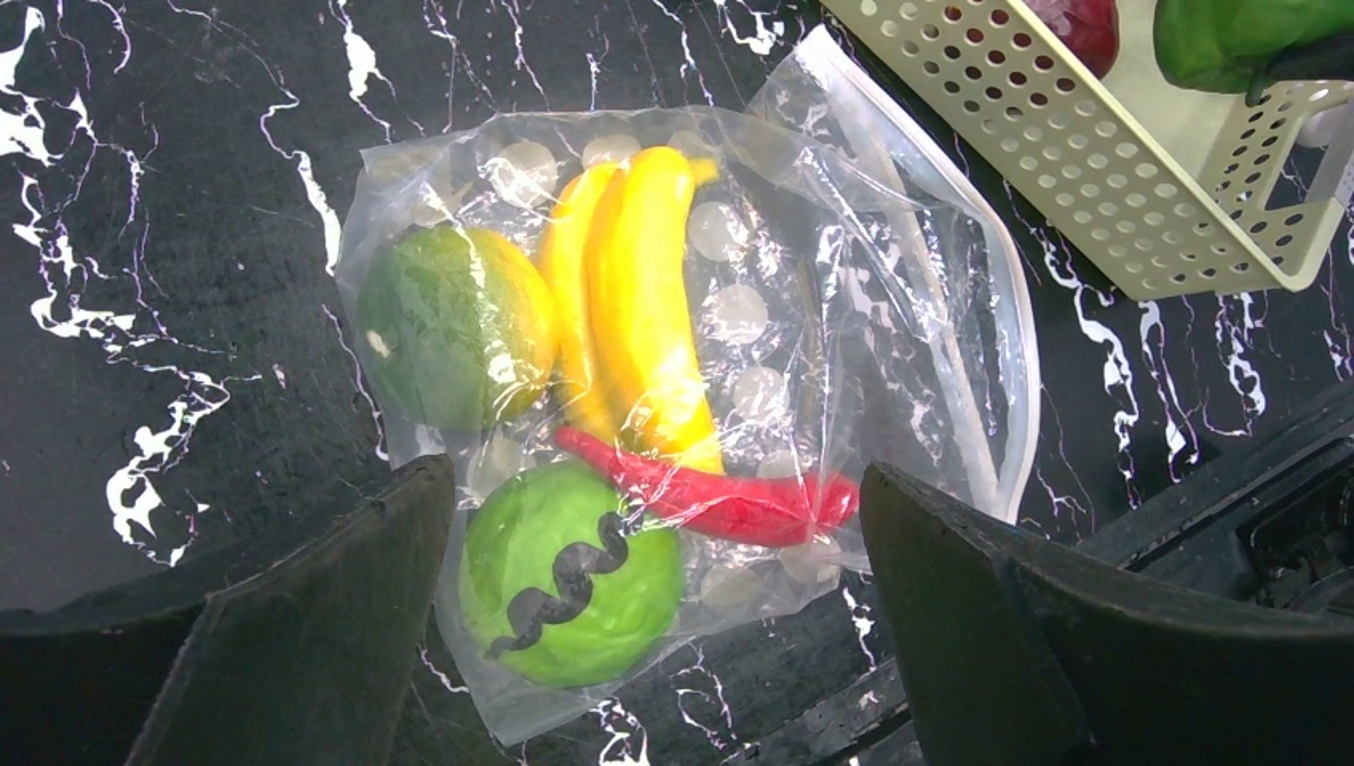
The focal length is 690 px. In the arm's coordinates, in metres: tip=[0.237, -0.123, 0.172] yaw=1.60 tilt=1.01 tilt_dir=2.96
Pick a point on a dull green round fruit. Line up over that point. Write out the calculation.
Dull green round fruit: at (575, 631)
Spot straight below the gripper: (568, 466)
Error right in the picture ~ 0.000 m
Error up in the picture ~ -0.053 m
Picture right, in the arm's axes = (cos(yaw), sin(yaw)) = (cos(1.60), sin(1.60)) = (-0.029, 1.000)
Picture up, in the arm's axes = (-sin(yaw), cos(yaw)) = (-1.000, -0.029)
Move = error right * picture right + error up * picture up = 0.000 * (-0.029, 1.000) + (-0.053) * (-1.000, -0.029) = (0.053, 0.002) m
New position = tip + move = (0.237, -0.123) + (0.053, 0.002) = (0.290, -0.121) m
Distance to move = sqrt(0.053**2 + 0.002**2) = 0.053 m
Lined up already (within 0.02 m)? 0.053 >= 0.02, so no
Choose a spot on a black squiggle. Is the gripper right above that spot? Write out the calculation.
Black squiggle: at (538, 610)
Spot straight below the gripper: (568, 466)
Error right in the picture ~ -0.011 m
Error up in the picture ~ -0.046 m
Picture right, in the arm's axes = (cos(yaw), sin(yaw)) = (cos(1.60), sin(1.60)) = (-0.029, 1.000)
Picture up, in the arm's axes = (-sin(yaw), cos(yaw)) = (-1.000, -0.029)
Move = error right * picture right + error up * picture up = -0.011 * (-0.029, 1.000) + (-0.046) * (-1.000, -0.029) = (0.046, -0.010) m
New position = tip + move = (0.237, -0.123) + (0.046, -0.010) = (0.283, -0.133) m
Distance to move = sqrt(0.046**2 + (-0.010)**2) = 0.047 m
Lined up (within 0.02 m)? 0.047 >= 0.02, so no
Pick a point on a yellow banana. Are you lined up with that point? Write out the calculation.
Yellow banana: at (636, 238)
Spot straight below the gripper: (568, 466)
Error right in the picture ~ 0.022 m
Error up in the picture ~ 0.082 m
Picture right, in the arm's axes = (cos(yaw), sin(yaw)) = (cos(1.60), sin(1.60)) = (-0.029, 1.000)
Picture up, in the arm's axes = (-sin(yaw), cos(yaw)) = (-1.000, -0.029)
Move = error right * picture right + error up * picture up = 0.022 * (-0.029, 1.000) + 0.082 * (-1.000, -0.029) = (-0.083, 0.020) m
New position = tip + move = (0.237, -0.123) + (-0.083, 0.020) = (0.154, -0.103) m
Distance to move = sqrt((-0.083)**2 + 0.020**2) = 0.085 m
Lined up (within 0.02 m)? 0.085 >= 0.02, so no
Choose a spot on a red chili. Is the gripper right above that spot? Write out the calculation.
Red chili: at (764, 511)
Spot straight below the gripper: (568, 466)
Error right in the picture ~ 0.073 m
Error up in the picture ~ -0.016 m
Picture right, in the arm's axes = (cos(yaw), sin(yaw)) = (cos(1.60), sin(1.60)) = (-0.029, 1.000)
Picture up, in the arm's axes = (-sin(yaw), cos(yaw)) = (-1.000, -0.029)
Move = error right * picture right + error up * picture up = 0.073 * (-0.029, 1.000) + (-0.016) * (-1.000, -0.029) = (0.014, 0.073) m
New position = tip + move = (0.237, -0.123) + (0.014, 0.073) = (0.251, -0.050) m
Distance to move = sqrt(0.014**2 + 0.073**2) = 0.074 m
Lined up (within 0.02 m)? 0.074 >= 0.02, so no
